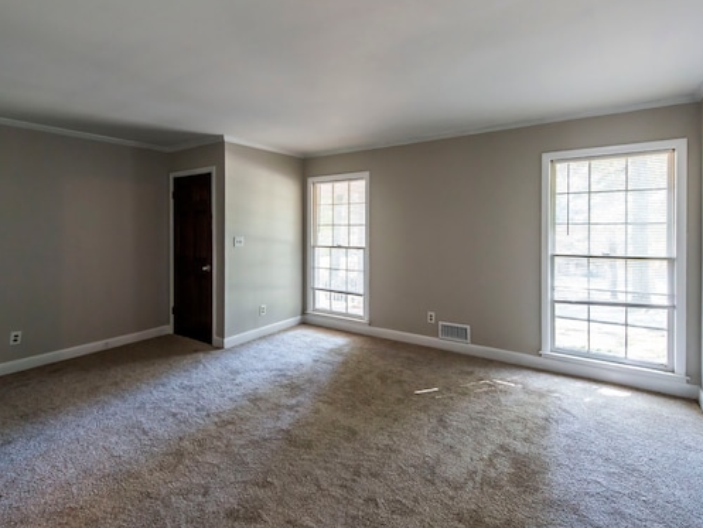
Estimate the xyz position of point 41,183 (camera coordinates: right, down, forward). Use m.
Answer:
(-3.21, -0.84, 4.13)

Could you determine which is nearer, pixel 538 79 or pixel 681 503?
pixel 681 503

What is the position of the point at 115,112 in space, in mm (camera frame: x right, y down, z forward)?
(-2167, -1392, 3643)

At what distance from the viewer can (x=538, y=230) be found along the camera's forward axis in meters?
3.87

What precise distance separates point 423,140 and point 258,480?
12.7ft

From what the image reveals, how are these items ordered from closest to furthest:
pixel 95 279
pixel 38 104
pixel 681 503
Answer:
pixel 681 503 → pixel 38 104 → pixel 95 279

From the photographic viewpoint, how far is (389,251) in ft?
16.3

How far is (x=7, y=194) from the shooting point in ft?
12.8

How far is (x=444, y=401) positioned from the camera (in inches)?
126

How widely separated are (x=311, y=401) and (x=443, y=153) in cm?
305

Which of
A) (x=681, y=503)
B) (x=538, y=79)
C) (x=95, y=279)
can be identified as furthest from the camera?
(x=95, y=279)

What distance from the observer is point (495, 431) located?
272 cm

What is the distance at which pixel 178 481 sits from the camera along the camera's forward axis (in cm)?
220

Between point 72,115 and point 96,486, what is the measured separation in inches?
129

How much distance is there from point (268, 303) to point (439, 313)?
2.24 m

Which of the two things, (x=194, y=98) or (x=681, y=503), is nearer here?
(x=681, y=503)

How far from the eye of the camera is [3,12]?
2.00 metres

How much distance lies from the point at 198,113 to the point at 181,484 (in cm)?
308

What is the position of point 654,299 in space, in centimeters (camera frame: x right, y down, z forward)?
(269, 31, 338)

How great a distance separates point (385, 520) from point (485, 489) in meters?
0.61

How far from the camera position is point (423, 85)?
9.65ft

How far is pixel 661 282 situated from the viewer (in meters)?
3.35

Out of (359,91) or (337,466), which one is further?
(359,91)
